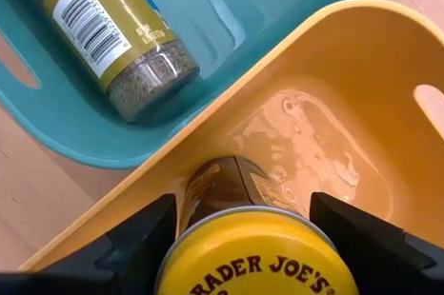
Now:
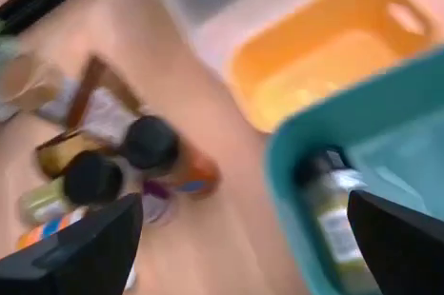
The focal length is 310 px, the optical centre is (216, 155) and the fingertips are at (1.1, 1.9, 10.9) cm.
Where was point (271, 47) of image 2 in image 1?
out of view
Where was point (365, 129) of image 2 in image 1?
out of view
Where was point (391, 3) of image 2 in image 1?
out of view
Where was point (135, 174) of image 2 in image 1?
out of view
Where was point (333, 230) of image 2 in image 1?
[72, 25]
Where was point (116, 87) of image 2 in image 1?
out of view
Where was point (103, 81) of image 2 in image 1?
out of view
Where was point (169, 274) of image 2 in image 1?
out of view
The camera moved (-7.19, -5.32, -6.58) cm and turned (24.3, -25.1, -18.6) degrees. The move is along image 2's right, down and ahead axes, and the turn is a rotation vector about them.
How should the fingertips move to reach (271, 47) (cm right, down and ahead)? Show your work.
Match in image 1: out of view, so can't triangulate
Estimated depth ≈ 29.5 cm
Right of the camera = (x - centre x) × depth / focal length = (271 - 216) × 29.5 / 310 = 5.2 cm
Down from the camera = (y - centre y) × depth / focal length = (47 - 155) × 29.5 / 310 = -10.3 cm
Offset = (right, down, depth) - fingertips = (5.2, -10.3, 29.5) - (1.1, 1.9, 10.9) = (4.1, -12.2, 18.6) cm
Is that point where the fingertips would close? no
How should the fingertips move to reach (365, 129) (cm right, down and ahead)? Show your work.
Match in image 1: out of view, so can't triangulate
Estimated depth ≈ 25.2 cm
Right of the camera = (x - centre x) × depth / focal length = (365 - 216) × 25.2 / 310 = 12.1 cm
Down from the camera = (y - centre y) × depth / focal length = (129 - 155) × 25.2 / 310 = -2.1 cm
Offset = (right, down, depth) - fingertips = (12.1, -2.1, 25.2) - (1.1, 1.9, 10.9) = (11.0, -4.0, 14.3) cm
Is that point where the fingertips would close? no
